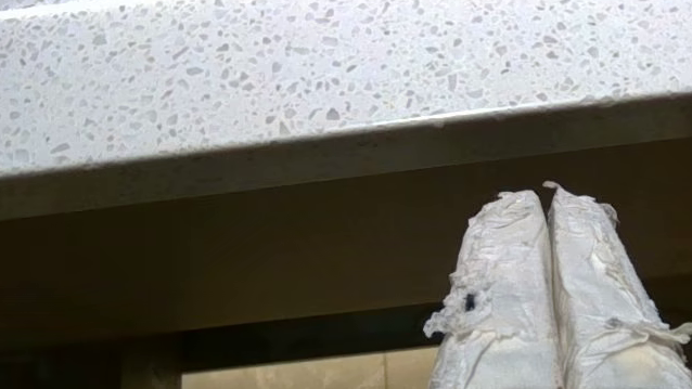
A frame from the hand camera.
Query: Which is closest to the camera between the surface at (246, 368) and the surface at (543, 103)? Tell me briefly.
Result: The surface at (543, 103), it seems.
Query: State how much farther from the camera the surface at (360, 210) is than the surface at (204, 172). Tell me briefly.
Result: Roughly 7.6 cm farther from the camera.
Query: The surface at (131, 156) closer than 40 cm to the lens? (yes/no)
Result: Yes.
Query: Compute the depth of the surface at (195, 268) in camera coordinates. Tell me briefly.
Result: About 43.5 cm from the camera.
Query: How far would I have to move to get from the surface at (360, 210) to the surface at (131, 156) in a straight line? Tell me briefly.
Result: roughly 11.9 cm
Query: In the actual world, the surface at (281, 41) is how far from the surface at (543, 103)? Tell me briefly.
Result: I'd say 10.2 cm.
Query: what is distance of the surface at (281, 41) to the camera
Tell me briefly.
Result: 27.7 cm from the camera.
